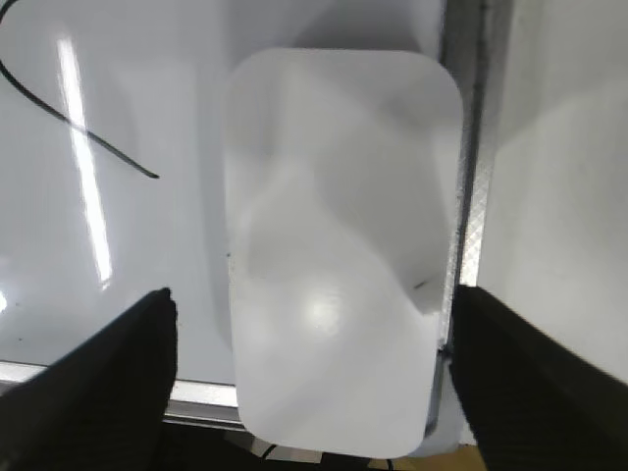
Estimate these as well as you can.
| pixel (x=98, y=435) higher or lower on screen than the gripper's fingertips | lower |
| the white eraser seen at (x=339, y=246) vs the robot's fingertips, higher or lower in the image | higher |
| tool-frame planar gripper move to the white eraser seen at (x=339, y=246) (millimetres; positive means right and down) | [+8, -11] |
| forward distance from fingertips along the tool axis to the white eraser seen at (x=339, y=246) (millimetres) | 17 |
